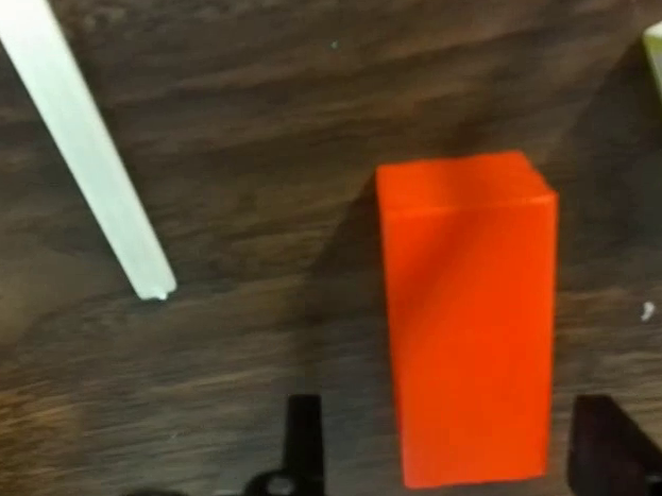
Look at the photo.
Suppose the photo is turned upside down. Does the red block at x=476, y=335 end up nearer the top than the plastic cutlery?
yes
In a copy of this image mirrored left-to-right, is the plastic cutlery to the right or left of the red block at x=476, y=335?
right
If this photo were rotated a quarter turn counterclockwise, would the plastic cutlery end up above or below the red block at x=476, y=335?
below
